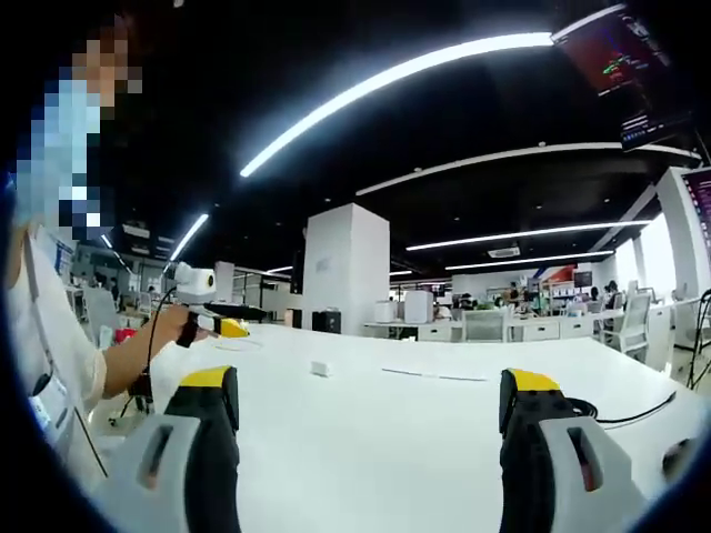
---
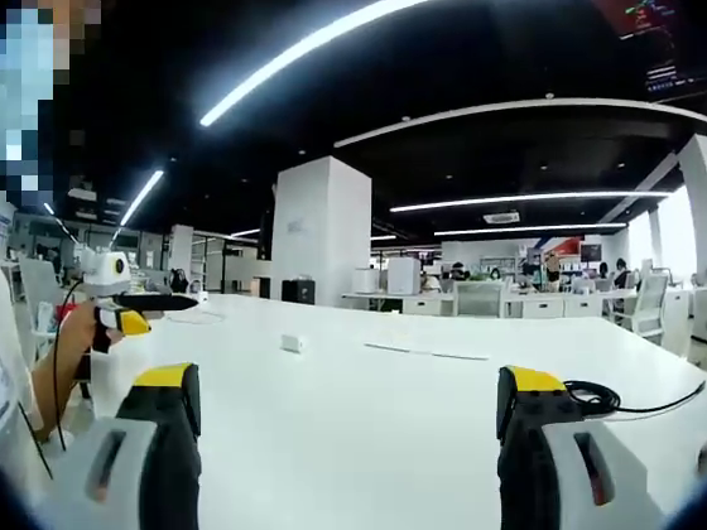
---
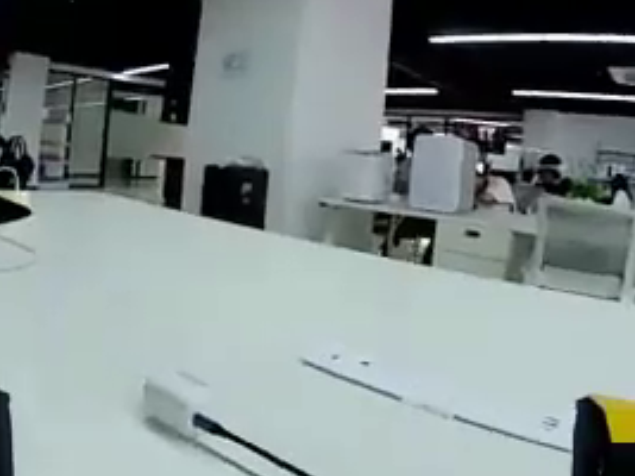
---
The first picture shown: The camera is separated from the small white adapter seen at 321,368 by 0.55 metres.
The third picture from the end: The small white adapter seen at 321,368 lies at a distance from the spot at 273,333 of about 0.98 metres.
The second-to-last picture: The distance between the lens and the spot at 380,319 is 1.08 metres.
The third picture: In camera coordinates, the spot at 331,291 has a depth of 0.82 metres.
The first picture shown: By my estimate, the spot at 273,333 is 1.38 metres from the camera.
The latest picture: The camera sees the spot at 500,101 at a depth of 5.19 metres.
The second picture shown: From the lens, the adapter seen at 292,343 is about 0.55 metres away.
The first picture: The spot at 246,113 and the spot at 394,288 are 4.70 metres apart.
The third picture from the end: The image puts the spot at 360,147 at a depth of 2.55 metres.
